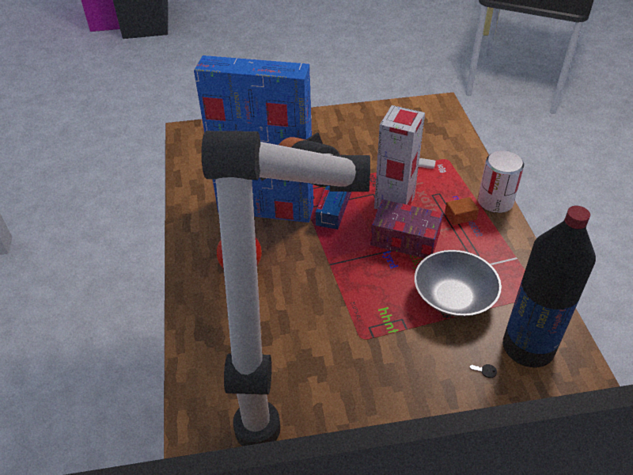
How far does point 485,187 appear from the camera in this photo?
1298mm

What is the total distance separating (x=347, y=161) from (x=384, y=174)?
0.364 metres

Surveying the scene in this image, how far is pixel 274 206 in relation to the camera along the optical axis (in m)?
1.298

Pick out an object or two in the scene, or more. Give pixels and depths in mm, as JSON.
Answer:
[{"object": "bowl", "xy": [457, 283], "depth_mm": 1191}]

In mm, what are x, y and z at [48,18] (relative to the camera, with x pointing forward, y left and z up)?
(3561, 1484, 1212)

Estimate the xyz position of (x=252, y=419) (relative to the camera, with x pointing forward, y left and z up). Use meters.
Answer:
(0.930, 0.093, -0.263)

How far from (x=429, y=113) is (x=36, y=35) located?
2676 mm

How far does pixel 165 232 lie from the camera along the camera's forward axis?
1.304 m

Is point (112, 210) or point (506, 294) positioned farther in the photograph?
point (112, 210)

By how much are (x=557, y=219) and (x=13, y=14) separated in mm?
3100

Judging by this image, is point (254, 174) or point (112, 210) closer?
point (254, 174)

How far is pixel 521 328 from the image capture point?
1019 mm

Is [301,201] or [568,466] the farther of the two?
[301,201]

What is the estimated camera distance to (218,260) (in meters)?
1.194

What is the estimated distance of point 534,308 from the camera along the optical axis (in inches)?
38.31

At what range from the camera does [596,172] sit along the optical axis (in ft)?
8.418

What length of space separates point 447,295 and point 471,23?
266.2cm

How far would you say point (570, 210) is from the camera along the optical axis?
878 millimetres
